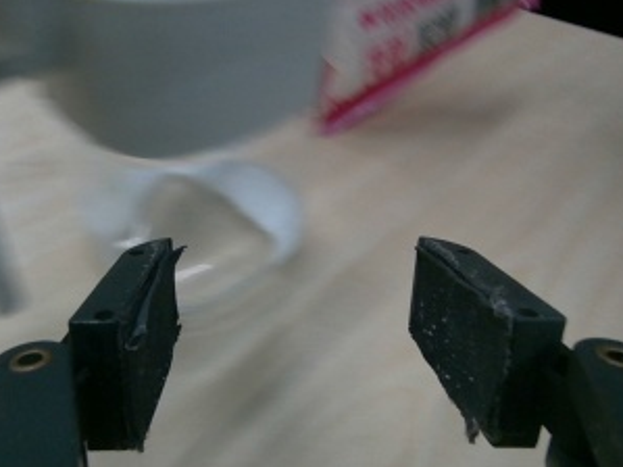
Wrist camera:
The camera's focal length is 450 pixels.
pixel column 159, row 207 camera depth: 0.189 m.
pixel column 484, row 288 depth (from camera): 0.081 m.
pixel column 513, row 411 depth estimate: 0.075 m.
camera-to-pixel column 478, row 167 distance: 0.241 m.
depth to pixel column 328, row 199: 0.207 m.
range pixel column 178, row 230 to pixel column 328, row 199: 0.069 m.
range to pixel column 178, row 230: 0.181 m.
